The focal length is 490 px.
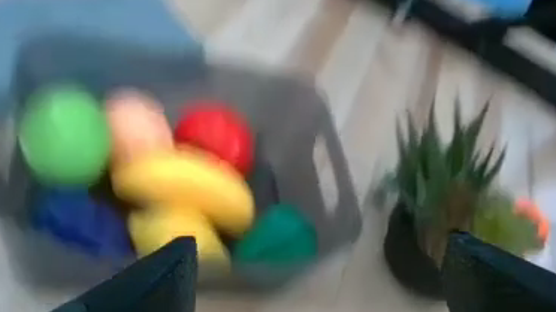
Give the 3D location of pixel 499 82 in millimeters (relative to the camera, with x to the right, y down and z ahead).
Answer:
(296, -98, 652)

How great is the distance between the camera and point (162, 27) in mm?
433

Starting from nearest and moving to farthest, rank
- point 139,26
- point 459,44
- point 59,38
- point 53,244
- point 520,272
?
point 520,272, point 53,244, point 59,38, point 139,26, point 459,44

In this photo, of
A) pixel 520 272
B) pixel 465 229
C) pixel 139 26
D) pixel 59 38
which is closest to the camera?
pixel 520 272

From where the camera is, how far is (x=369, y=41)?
0.587 m

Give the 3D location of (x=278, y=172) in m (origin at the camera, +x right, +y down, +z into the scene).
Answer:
(0.000, 0.013, 0.387)

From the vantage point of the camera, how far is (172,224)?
27.8cm

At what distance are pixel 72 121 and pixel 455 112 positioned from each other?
17.28 inches

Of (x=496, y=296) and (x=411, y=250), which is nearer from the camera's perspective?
(x=496, y=296)

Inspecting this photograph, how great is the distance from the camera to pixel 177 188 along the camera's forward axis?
28.1 cm

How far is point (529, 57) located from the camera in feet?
2.314

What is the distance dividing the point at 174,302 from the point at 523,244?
1.037ft

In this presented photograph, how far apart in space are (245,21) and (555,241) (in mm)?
386

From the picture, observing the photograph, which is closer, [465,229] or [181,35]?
[465,229]

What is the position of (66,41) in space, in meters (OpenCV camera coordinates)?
(-0.127, -0.069, 0.289)

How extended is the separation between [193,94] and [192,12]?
174 millimetres

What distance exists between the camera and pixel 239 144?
327mm

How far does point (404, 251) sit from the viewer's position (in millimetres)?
349

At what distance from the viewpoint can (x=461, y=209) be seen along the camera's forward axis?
0.311 m

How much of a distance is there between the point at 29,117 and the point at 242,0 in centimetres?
33.6

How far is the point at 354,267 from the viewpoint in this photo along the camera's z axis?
1.195ft

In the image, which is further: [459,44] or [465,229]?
[459,44]

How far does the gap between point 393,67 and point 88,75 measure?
368mm
